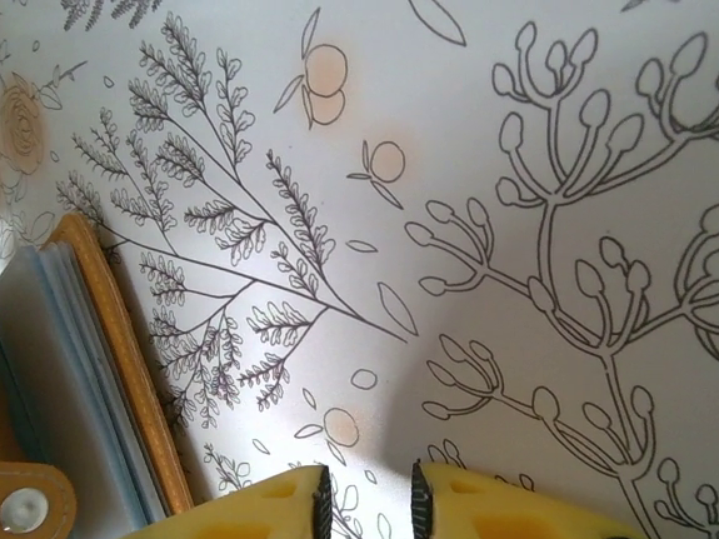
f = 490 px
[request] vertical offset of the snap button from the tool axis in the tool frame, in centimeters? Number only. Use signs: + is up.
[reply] -1.9
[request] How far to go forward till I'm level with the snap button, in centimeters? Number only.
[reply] 1.1
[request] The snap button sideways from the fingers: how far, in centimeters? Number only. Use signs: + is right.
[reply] -8.1
